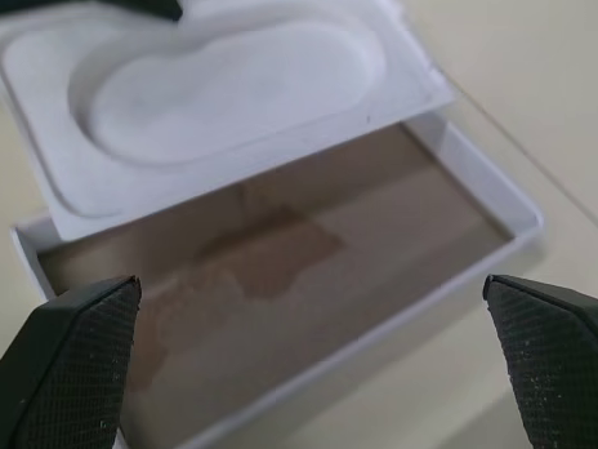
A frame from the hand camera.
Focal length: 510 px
Question: Which of pixel (165, 190) and pixel (501, 189) is at the front, depth-wise?
[A] pixel (501, 189) [B] pixel (165, 190)
Answer: [B] pixel (165, 190)

Question: Taking depth into account, what's the distance between pixel (79, 385) and pixel (111, 26)?
[A] 50.2 centimetres [B] 28.2 centimetres [C] 8.9 centimetres [D] 15.9 centimetres
Answer: [D] 15.9 centimetres

Question: Tell me which of pixel (364, 350) and pixel (81, 376) sits nearer to the lens.
[A] pixel (81, 376) [B] pixel (364, 350)
Answer: [A] pixel (81, 376)

Question: What's the depth to pixel (111, 26)?
[A] 37.1 centimetres [B] 9.6 centimetres [C] 18.8 centimetres
Answer: [C] 18.8 centimetres

